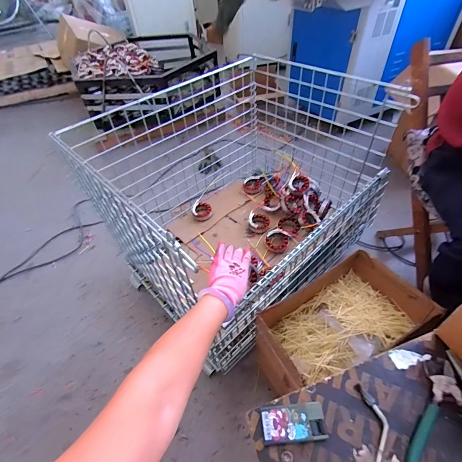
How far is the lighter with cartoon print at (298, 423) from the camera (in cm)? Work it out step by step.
Endpoints: (262, 427), (324, 420)
Real span: about 6.8 cm
Span in pixels = sqrt((324 - 262)^2 + (427 - 420)^2) = 62 px
Focal length: about 280 px
Distance from the camera = focal length * real span / span in pixels = 280 * 6.8 / 62 = 30.7 cm
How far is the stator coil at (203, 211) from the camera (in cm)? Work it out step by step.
Endpoints: (191, 211), (212, 211)
Real span: about 8.6 cm
Span in pixels = 212 - 191 = 21 px
Distance from the camera = focal length * real span / span in pixels = 280 * 8.6 / 21 = 114.7 cm
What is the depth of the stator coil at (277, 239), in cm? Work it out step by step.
Endpoints: (277, 227), (277, 253)
Real span: about 9.8 cm
Span in pixels = 253 - 227 = 26 px
Distance from the camera = focal length * real span / span in pixels = 280 * 9.8 / 26 = 105.5 cm
